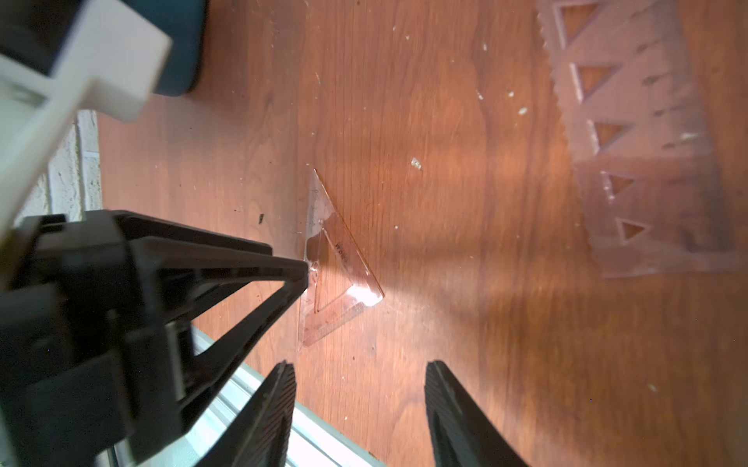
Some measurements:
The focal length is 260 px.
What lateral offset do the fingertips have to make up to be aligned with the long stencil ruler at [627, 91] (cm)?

right: 8.3

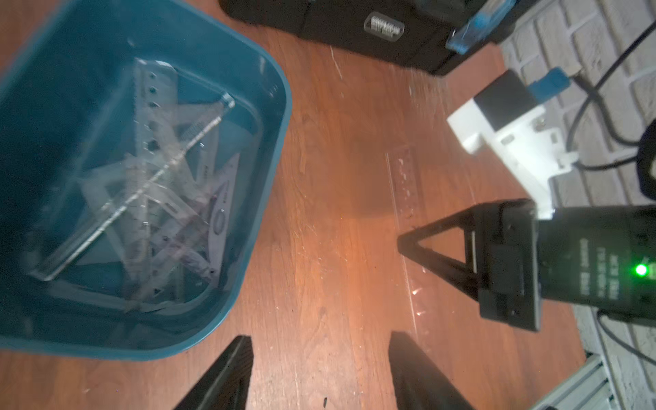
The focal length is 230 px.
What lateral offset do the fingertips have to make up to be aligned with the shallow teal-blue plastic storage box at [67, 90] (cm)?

left: 19.1

